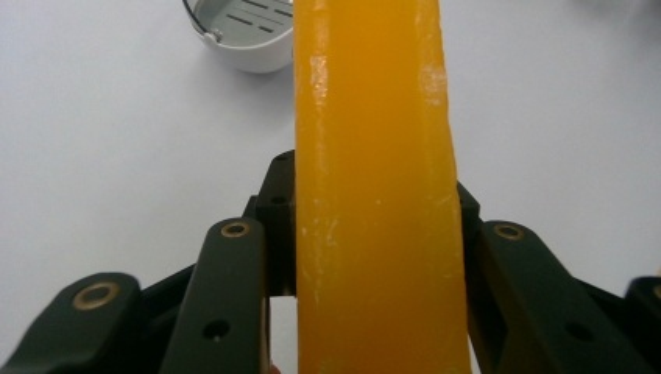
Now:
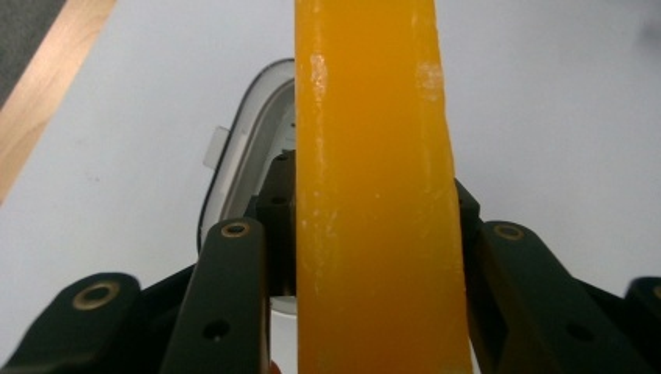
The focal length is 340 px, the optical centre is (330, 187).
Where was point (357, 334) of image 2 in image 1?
moved
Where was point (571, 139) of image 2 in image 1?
[496, 51]
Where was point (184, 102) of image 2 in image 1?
out of view
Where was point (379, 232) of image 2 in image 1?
moved
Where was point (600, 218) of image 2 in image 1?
[499, 111]
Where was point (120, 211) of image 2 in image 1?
out of view
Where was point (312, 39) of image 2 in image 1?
moved
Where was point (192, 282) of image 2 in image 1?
on the gripper
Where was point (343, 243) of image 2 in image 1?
moved
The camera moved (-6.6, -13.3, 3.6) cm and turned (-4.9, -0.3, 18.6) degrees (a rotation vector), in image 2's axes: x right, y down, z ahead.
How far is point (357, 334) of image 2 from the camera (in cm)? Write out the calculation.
Match in image 1: it moved, so can't triangulate
Estimated depth ≈ 6.8 cm
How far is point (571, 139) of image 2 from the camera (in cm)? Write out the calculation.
Match in image 1: (496, 51)
Lens distortion: small
Without the rotation = (496, 51) rotated by (4.9, 0.3, -18.6) degrees = (446, -33)
Shift in y = -33 - 139 = -172 px
Pixels from centre = -33 - 187 = -220 px
Depth = (focal length × move down - pixels from centre × move ahead) / shift = (340 × (-13.3) - (-220) × 3.6) / (-172) = (-4522 - (-792)) / (-172) = -3730 / (-172) = 21.7 cm
